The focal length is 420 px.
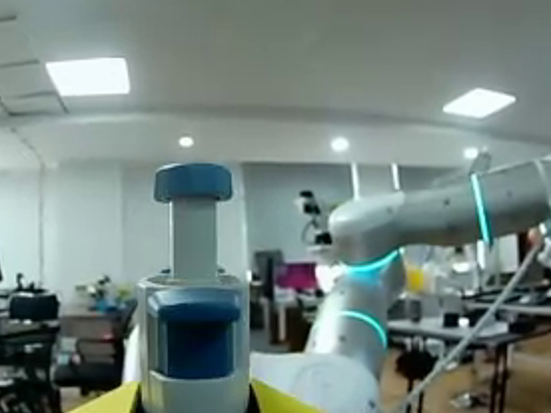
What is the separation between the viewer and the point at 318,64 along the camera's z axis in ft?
10.576

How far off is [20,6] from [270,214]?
428.0 centimetres

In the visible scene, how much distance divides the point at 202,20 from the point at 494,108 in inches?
133.24

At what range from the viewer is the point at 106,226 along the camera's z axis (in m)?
4.877

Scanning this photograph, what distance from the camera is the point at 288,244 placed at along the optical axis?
5765mm

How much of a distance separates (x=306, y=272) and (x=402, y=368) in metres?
2.063

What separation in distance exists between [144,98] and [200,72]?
0.690 m

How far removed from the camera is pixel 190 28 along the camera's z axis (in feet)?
8.297

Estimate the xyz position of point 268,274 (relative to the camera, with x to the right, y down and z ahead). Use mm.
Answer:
(-80, 869, 5413)

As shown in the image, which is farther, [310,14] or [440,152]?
[440,152]

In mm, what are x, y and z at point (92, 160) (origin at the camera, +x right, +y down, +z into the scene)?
(-2243, -591, 4898)

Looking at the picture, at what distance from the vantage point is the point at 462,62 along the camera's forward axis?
3.159 meters

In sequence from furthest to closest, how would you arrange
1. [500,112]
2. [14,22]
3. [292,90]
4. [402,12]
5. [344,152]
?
[344,152], [500,112], [292,90], [402,12], [14,22]

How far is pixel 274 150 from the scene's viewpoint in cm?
519.4

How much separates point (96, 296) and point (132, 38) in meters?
2.431

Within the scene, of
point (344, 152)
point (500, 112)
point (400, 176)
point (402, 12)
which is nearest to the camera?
point (402, 12)

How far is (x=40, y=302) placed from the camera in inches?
87.90

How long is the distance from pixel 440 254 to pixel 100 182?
4.708 metres

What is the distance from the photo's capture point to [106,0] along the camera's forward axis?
207.1 centimetres

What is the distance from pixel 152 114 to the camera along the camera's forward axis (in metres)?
3.739

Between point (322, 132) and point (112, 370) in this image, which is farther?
point (322, 132)

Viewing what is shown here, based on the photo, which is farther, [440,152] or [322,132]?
[440,152]

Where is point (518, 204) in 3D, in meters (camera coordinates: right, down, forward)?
(0.355, -0.007, 0.544)
